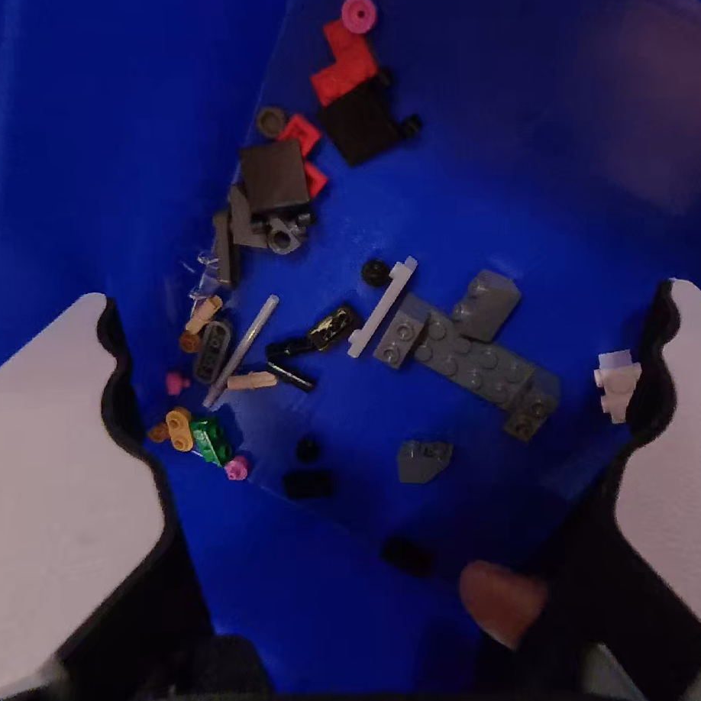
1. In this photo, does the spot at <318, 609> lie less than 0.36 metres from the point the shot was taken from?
yep
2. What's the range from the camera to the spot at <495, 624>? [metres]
approximately 0.150 metres
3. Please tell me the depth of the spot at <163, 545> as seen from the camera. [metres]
approximately 0.073 metres
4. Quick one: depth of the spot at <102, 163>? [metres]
approximately 0.118 metres
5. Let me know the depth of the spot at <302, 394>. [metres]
approximately 0.195 metres
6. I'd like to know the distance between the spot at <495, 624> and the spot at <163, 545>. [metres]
approximately 0.105 metres
